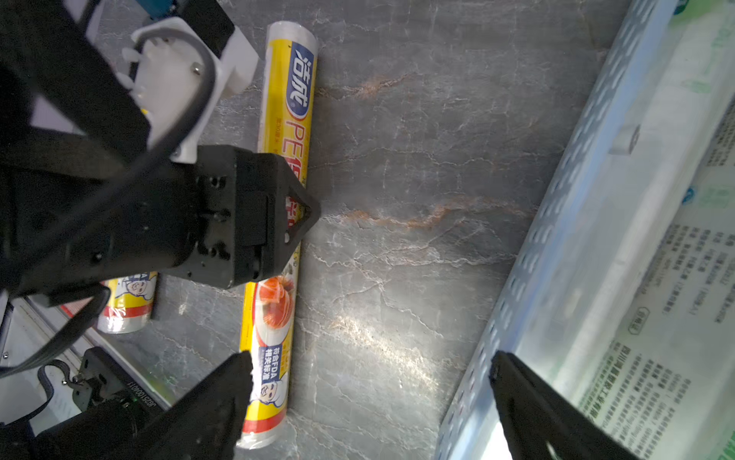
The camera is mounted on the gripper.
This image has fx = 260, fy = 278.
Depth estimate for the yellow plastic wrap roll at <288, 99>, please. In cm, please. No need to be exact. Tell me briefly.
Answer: Maybe 20 centimeters.
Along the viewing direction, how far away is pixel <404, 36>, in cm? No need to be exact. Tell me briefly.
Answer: About 21 centimeters from the camera.
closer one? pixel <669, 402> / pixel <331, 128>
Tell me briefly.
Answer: Should be pixel <669, 402>.
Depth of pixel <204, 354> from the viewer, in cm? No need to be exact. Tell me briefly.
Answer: 26 centimeters from the camera.
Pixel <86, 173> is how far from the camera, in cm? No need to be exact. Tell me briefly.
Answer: Around 9 centimeters.
